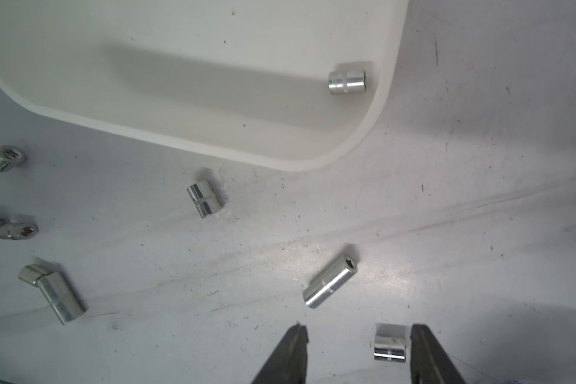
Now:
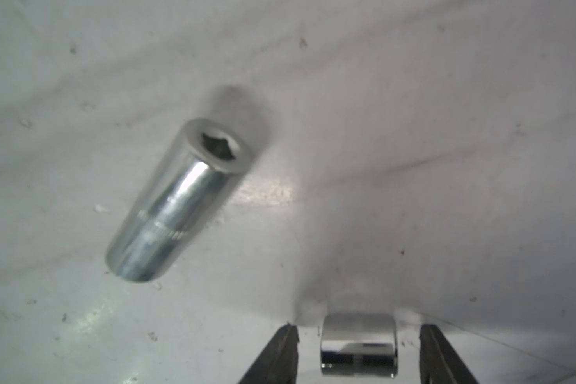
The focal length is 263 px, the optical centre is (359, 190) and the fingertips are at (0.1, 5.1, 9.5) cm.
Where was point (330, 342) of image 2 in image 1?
[379, 344]
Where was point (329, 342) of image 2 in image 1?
[379, 344]
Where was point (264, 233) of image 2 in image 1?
[354, 293]
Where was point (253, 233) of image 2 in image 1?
[351, 293]
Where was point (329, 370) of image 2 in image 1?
[377, 357]
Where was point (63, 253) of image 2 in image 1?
[271, 296]
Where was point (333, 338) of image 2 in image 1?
[380, 343]
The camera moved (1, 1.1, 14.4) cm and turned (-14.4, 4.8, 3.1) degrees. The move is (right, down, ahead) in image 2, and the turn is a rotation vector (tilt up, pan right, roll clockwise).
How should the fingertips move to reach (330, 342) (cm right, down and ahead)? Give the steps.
Match in image 1: (379, 344)
Lens distortion: small, but non-square pixels can throw off triangulation
Depth by eye ≈ 9.0 cm
Right of the camera ≈ -1.0 cm
Down from the camera ≈ 4.9 cm
Offset = (right, down, depth) - fingertips = (-1.0, 4.9, 9.0) - (0.1, 5.1, 9.5) = (-1.1, -0.2, -0.5) cm
Between the fingers? yes
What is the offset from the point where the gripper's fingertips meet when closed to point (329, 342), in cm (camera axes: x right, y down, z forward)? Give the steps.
Match in image 1: (379, 344)
Lens distortion: small, but non-square pixels can throw off triangulation
Depth by eye ≈ 9.1 cm
Right of the camera ≈ -1.1 cm
Down from the camera ≈ 4.9 cm
Offset = (right, down, depth) - fingertips = (-1.1, 4.9, 9.1) - (0.1, 5.1, 9.5) = (-1.2, -0.2, -0.4) cm
Between the fingers? yes
